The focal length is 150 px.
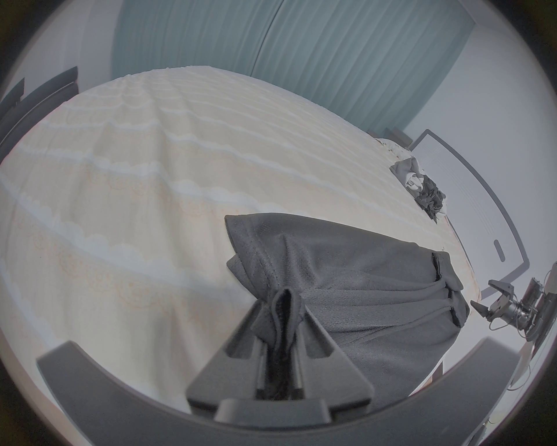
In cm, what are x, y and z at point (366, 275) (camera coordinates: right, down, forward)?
(10.0, 5.8, 14.8)

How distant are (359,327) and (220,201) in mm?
170

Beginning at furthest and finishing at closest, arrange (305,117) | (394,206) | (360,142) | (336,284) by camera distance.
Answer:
1. (360,142)
2. (305,117)
3. (394,206)
4. (336,284)

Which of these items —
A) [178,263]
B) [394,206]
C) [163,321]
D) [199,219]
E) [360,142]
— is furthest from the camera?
[360,142]

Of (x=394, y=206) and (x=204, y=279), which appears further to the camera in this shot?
(x=394, y=206)

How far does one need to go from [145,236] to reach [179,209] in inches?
1.28

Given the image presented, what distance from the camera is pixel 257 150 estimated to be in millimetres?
192

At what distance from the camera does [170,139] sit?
0.455ft

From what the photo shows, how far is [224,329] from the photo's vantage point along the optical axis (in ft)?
0.242

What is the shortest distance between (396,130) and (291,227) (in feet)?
6.794

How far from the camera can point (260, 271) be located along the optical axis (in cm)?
10.7

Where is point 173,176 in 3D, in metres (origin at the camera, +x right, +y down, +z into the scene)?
(-0.094, -0.042, 0.116)

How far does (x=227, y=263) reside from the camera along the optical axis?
0.327 feet

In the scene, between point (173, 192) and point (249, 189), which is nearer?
point (173, 192)

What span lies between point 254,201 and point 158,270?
95 mm

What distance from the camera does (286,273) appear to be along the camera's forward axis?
11.6 centimetres

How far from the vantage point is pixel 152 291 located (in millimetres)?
68

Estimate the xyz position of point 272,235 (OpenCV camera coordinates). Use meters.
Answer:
(-0.004, 0.010, 0.132)

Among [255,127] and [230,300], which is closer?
[230,300]

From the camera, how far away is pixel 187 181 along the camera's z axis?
120 millimetres

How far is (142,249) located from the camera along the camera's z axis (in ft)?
0.252

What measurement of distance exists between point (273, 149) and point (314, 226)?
13.5 centimetres

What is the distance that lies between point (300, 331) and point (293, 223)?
0.096m
